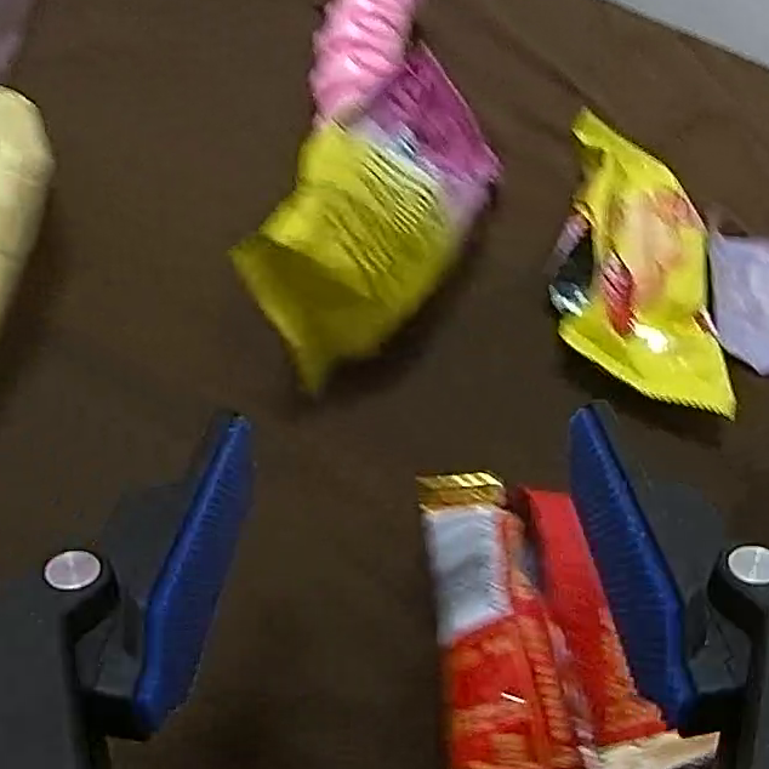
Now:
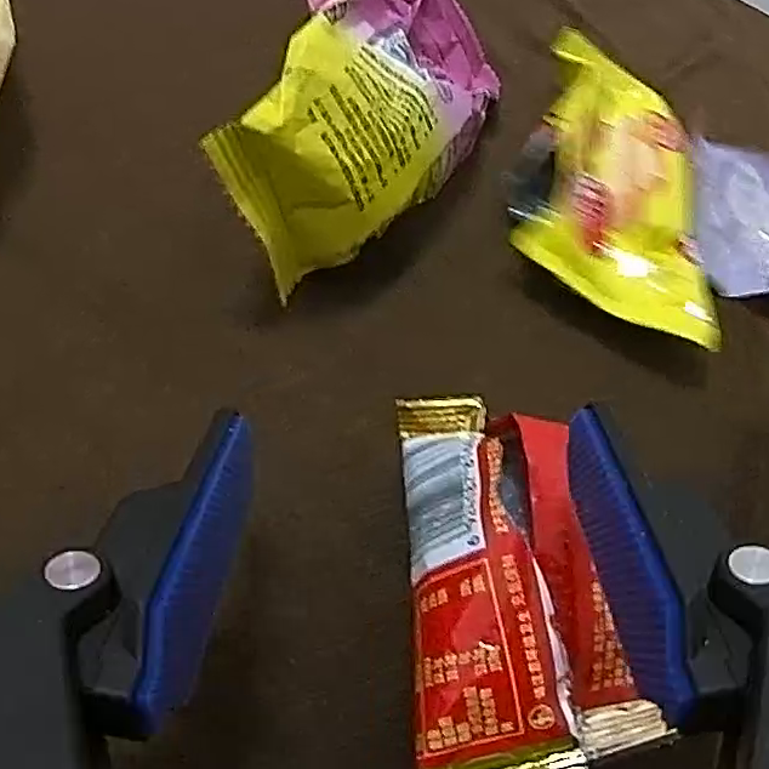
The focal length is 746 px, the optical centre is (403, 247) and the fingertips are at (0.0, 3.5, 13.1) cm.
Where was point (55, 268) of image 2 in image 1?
[102, 373]
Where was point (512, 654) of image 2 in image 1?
[534, 703]
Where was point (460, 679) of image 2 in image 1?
[487, 727]
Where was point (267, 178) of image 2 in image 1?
[290, 284]
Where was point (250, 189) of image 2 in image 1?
[275, 294]
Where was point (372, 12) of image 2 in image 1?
[379, 110]
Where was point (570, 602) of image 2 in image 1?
[587, 655]
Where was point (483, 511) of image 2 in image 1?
[505, 579]
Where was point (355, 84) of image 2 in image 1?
[368, 188]
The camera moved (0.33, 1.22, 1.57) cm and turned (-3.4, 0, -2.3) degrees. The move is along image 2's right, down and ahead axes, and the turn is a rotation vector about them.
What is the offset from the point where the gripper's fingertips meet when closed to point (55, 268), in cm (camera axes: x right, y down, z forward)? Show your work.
Match in image 1: (102, 373)
Lens distortion: too large to triangulate
Estimated depth ≈ 15.3 cm
Right of the camera ≈ -7.7 cm
Down from the camera ≈ 0.5 cm
From the fingertips = (right, down, depth) − fingertips = (-7.7, 0.5, 15.3) − (0.0, 3.5, 13.1) = (-7.7, -3.0, 2.2) cm
If I closed now, would that point be between the fingertips? no
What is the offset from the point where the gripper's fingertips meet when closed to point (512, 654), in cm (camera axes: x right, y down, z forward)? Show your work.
Match in image 1: (534, 703)
Lens distortion: too large to triangulate
Estimated depth ≈ 11.3 cm
Right of the camera ≈ 1.9 cm
Down from the camera ≈ 7.0 cm
From the fingertips = (right, down, depth) − fingertips = (1.9, 7.0, 11.3) − (0.0, 3.5, 13.1) = (1.9, 3.5, -1.8) cm
If I closed now, would that point be between the fingertips? no
